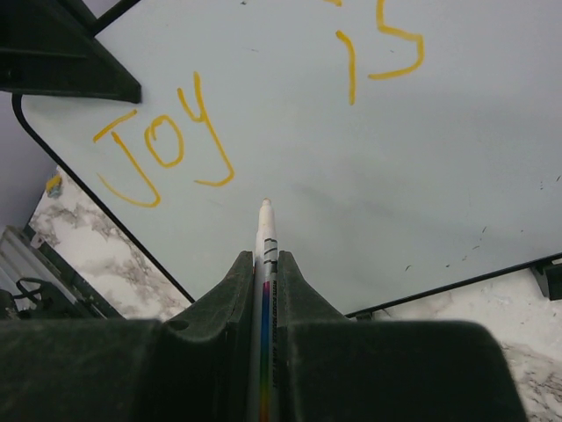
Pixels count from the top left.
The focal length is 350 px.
Query: Need depth of the point at (428, 139) from the camera. Report lengths in cm. Roughly is fine. Say it as you would aloud.
Result: Twenty-three centimetres
Query: Need depth of the point at (78, 21) from the camera. Report lengths in cm. Roughly is fine. Say it as you would aloud.
Result: Twenty centimetres
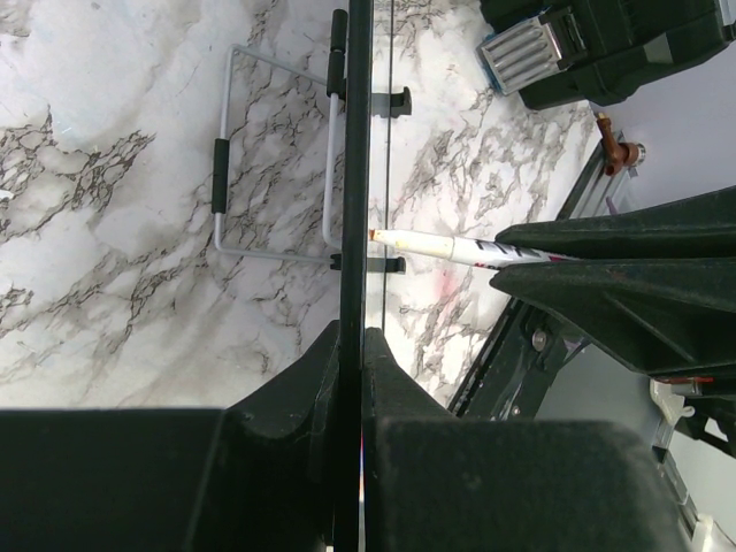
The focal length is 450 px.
Query: Need depth of the point at (51, 403) from the camera. Report lengths in cm. Roughly is fine. Say it as you would aloud.
Result: Twenty-seven centimetres
Query: Need depth of the point at (105, 147) from the camera. Report lengths in cm. Roughly is fine. Say it as you would aloud.
Result: Twenty-eight centimetres
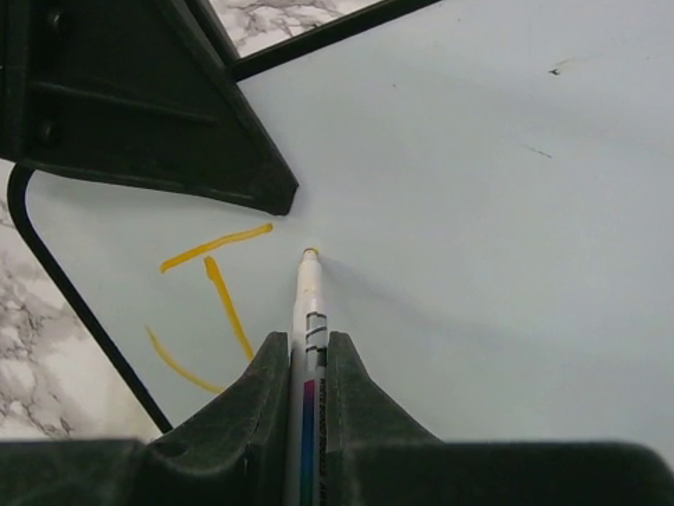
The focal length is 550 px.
Query: Need depth of the point at (160, 349) from the camera. Report lengths in cm. Roughly is fine. Say it as you would aloud.
Result: Twenty-one centimetres
Query: Need depth of the point at (463, 184) from the camera. Report lengths in cm. Roughly is fine. Say it as you would aloud.
Result: Eighteen centimetres
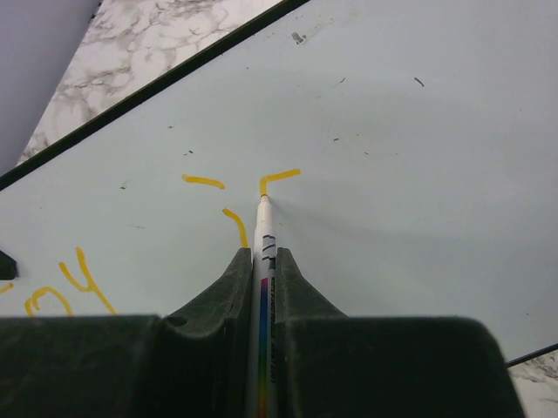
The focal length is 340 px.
Query: Need depth of the point at (98, 248) from the camera. Report lengths in cm. Roughly is fine. Say it as you would aloud.
Result: Nineteen centimetres
Query: Need depth of the point at (107, 100) from the camera. Report lengths in cm. Roughly is fine. Say it as you would aloud.
Result: Fifty-six centimetres
